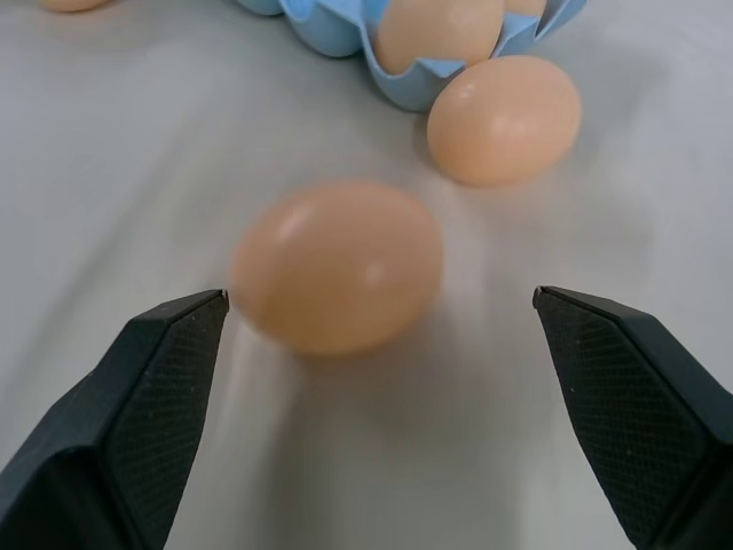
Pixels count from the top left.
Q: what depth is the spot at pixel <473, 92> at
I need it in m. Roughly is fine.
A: 0.13
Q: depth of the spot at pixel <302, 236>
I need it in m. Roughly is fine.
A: 0.10
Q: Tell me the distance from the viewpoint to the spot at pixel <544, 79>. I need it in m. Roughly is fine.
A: 0.13
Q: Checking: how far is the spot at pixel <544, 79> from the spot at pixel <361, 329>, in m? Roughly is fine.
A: 0.09
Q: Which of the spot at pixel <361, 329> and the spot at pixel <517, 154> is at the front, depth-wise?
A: spot at pixel <361, 329>
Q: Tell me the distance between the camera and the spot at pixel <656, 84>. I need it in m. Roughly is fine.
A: 0.19
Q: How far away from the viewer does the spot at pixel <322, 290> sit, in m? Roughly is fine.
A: 0.10
